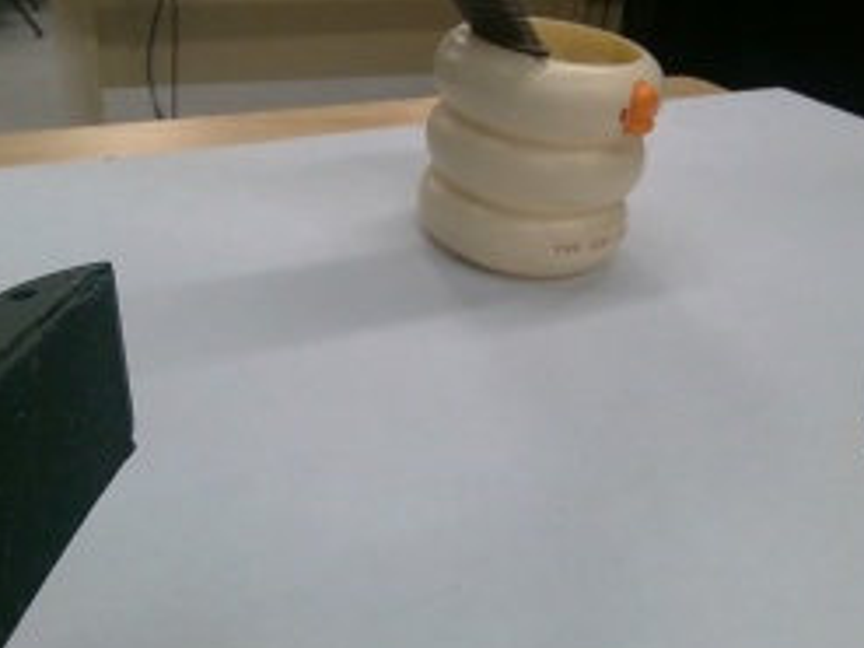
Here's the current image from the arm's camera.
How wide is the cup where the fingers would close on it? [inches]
Approx. 3.7in

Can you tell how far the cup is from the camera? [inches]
Approx. 12.5in

